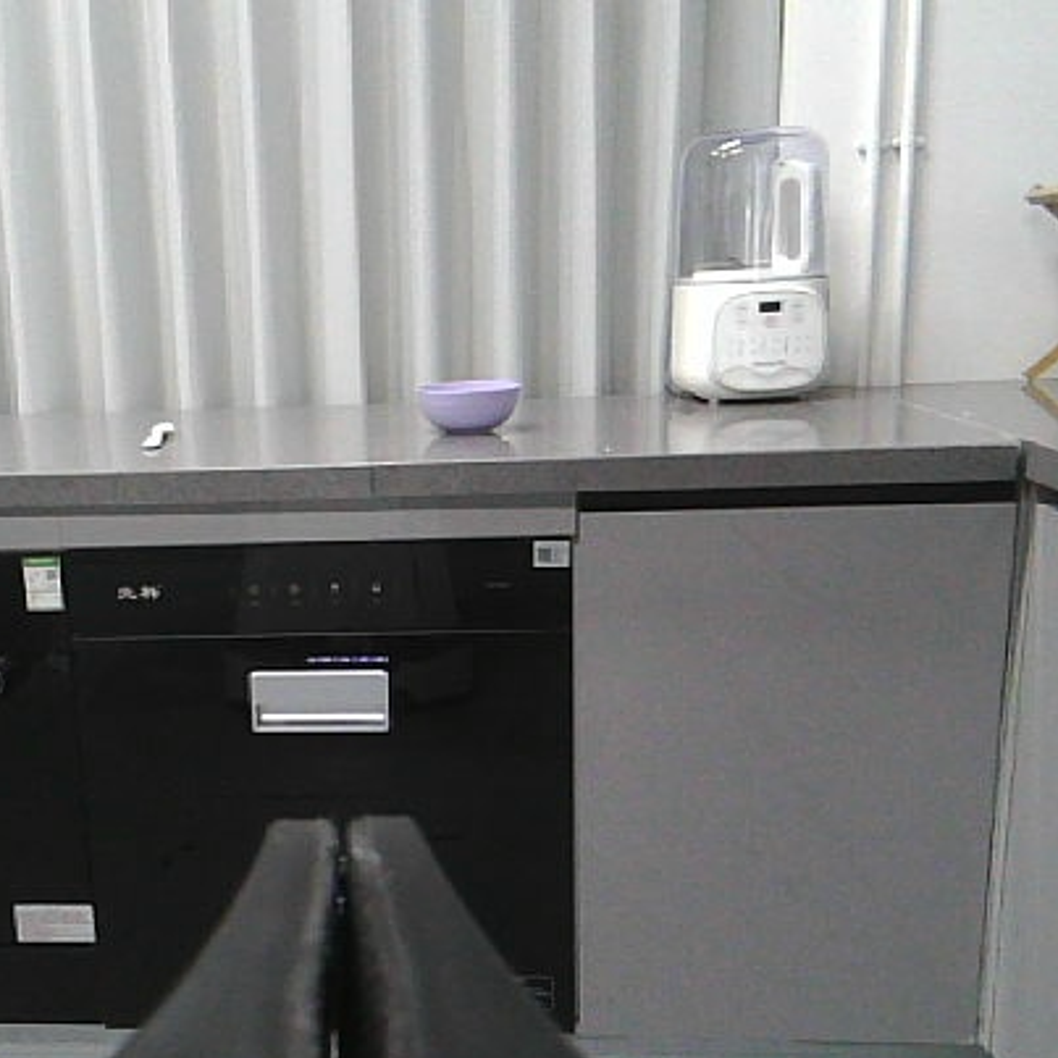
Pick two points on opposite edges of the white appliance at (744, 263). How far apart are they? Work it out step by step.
Actual span ≈ 21.7 cm
Edge pixels: (678, 263), (823, 263)
Span in the image = 823 - 678 = 145 px
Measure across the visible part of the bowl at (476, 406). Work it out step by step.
Actual span ≈ 11.3 cm
Edge pixels: (421, 406), (513, 406)
Span in the image = 513 - 421 = 92 px
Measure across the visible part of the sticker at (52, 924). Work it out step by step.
Actual span ≈ 9.6 cm
Edge pixels: (17, 924), (93, 924)
Span in the image = 93 - 17 = 76 px
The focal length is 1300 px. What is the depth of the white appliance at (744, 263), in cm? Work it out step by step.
Depth = focal length * actual span / span in the image = 1300 * 21.7 / 145 = 194.6 cm
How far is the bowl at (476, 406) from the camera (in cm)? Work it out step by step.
Depth = focal length * actual span / span in the image = 1300 * 11.3 / 92 = 159.7 cm
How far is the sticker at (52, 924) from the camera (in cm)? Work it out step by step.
Depth = focal length * actual span / span in the image = 1300 * 9.6 / 76 = 164.2 cm
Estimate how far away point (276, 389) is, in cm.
208.5
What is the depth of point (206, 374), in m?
2.092
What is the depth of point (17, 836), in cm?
160.7
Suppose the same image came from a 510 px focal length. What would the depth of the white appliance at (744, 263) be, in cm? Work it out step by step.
Depth = focal length * actual span / span in the image = 510 * 21.7 / 145 = 76.3 cm
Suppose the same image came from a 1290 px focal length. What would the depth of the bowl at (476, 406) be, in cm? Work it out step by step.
Depth = focal length * actual span / span in the image = 1290 * 11.3 / 92 = 158.4 cm
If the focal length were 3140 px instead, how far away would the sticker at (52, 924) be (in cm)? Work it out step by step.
Depth = focal length * actual span / span in the image = 3140 * 9.6 / 76 = 396.6 cm
